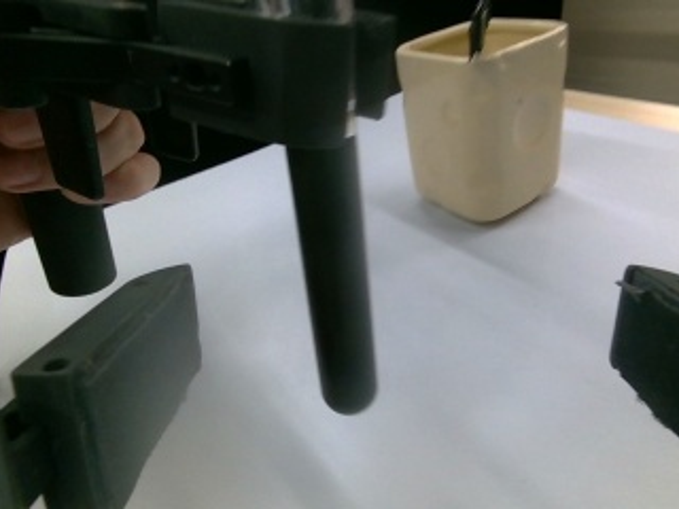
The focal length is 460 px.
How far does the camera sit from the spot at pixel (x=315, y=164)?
10.0 cm, roughly.
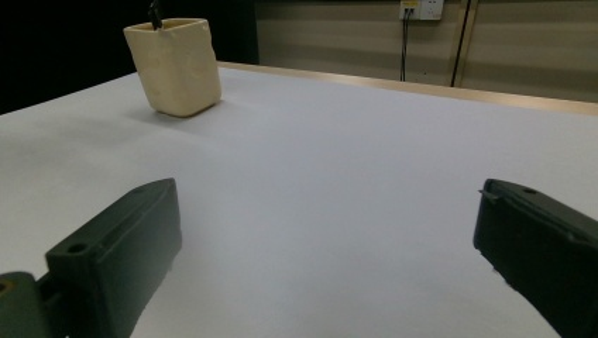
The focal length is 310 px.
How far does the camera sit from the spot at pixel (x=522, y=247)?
7.3 cm, roughly.
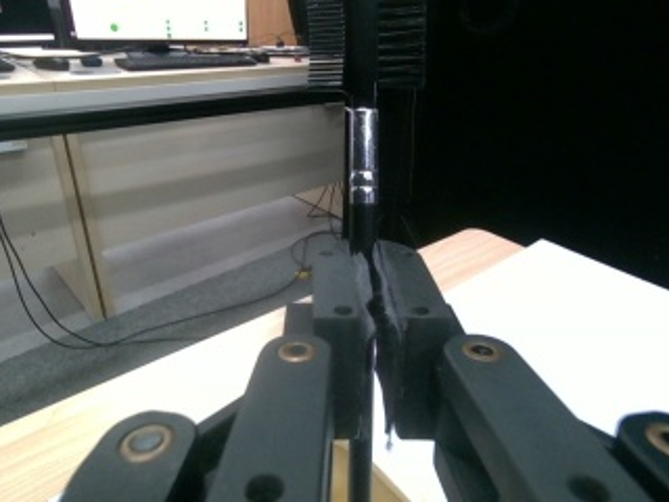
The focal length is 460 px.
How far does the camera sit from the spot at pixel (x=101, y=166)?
125.0 cm, roughly.
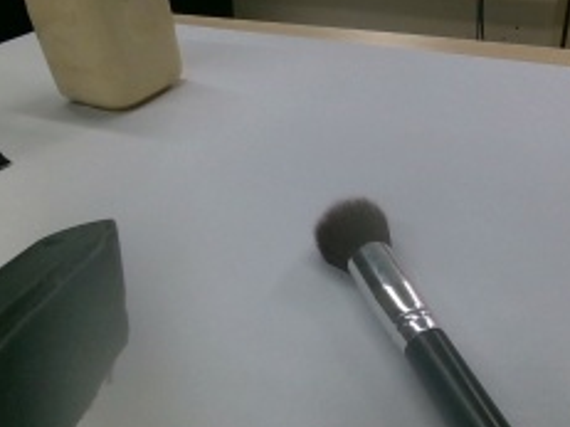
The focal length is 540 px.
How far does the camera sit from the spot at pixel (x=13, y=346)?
6.4 cm, roughly.
